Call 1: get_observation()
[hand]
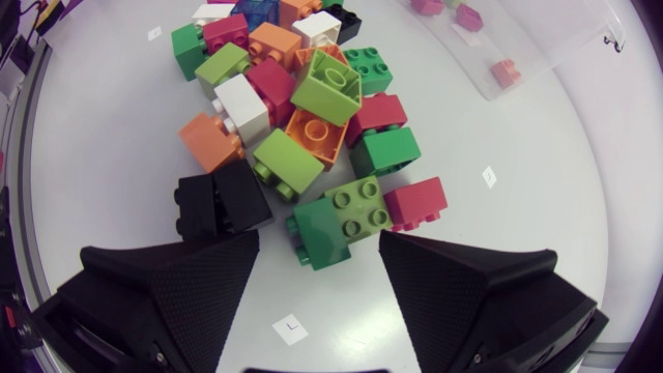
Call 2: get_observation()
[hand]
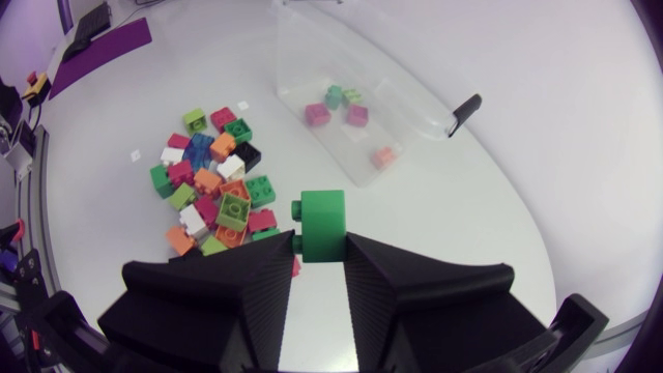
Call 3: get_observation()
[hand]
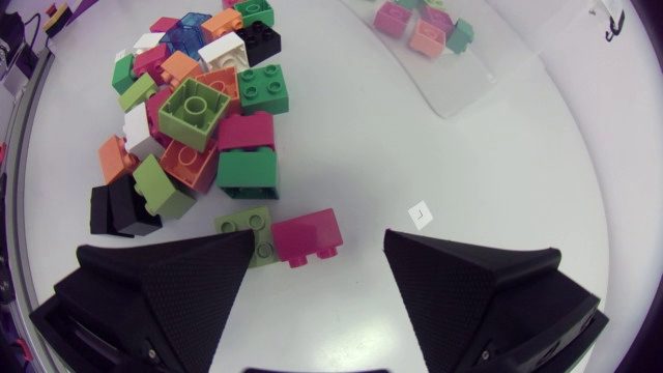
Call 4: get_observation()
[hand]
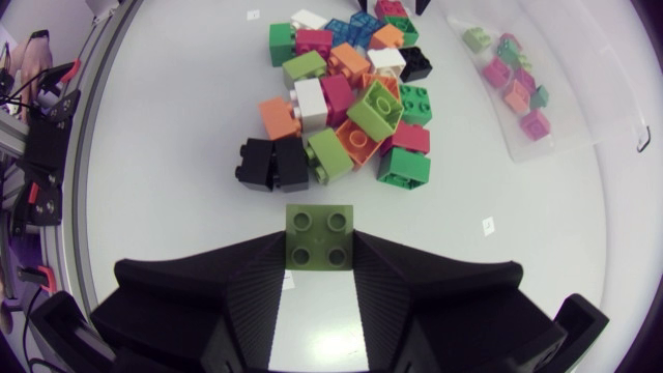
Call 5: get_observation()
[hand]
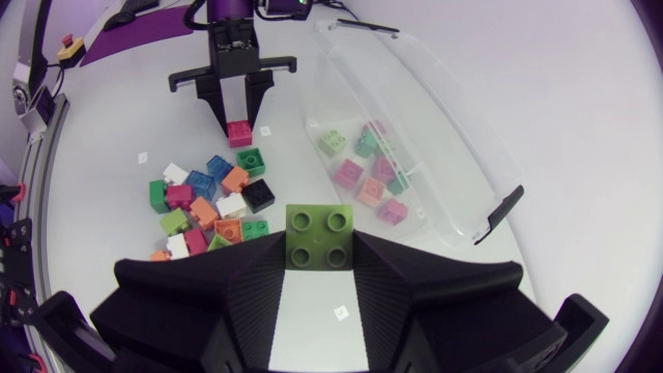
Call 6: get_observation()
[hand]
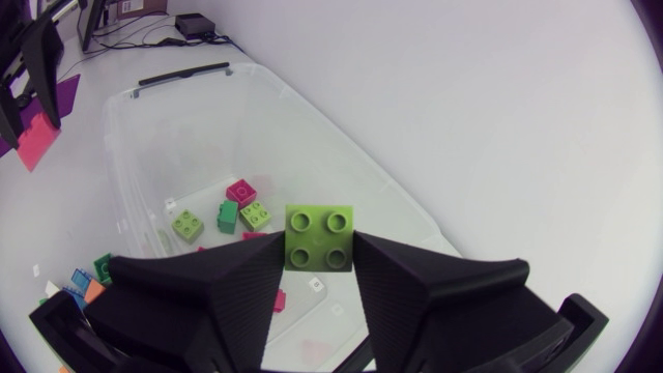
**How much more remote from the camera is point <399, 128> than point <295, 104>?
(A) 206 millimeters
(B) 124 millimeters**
(A)

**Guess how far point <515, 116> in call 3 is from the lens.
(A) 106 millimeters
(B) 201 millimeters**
(B)

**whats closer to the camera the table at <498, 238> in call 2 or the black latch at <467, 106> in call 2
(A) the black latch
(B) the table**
(A)

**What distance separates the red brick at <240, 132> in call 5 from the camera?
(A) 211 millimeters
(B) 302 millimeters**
(B)

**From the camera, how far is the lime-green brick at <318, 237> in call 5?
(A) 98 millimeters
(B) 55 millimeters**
(A)

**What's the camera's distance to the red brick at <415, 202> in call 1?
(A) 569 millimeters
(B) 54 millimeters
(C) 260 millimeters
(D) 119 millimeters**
(D)

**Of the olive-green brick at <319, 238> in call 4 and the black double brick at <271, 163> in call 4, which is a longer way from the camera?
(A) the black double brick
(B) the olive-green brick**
(A)

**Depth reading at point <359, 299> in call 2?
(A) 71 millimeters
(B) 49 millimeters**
(A)

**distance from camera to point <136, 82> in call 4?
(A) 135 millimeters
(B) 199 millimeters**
(B)

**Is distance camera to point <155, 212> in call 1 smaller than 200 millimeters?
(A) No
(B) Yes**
(B)

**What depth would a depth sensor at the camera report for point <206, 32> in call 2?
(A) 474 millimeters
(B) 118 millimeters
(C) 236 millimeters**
(A)

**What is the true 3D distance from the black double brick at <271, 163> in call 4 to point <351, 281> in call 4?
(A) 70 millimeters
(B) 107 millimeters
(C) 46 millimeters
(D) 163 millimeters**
(B)

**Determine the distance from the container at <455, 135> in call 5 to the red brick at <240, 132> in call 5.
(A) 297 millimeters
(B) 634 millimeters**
(A)

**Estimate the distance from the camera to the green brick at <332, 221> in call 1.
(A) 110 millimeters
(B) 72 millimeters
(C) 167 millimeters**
(A)

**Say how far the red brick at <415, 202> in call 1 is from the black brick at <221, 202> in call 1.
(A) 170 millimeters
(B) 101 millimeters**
(B)

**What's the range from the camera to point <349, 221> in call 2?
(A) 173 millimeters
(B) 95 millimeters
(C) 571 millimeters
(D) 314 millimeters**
(D)

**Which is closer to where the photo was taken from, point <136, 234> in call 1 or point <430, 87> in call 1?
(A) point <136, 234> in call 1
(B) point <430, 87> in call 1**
(A)

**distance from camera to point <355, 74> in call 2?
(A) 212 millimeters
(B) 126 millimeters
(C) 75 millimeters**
(A)

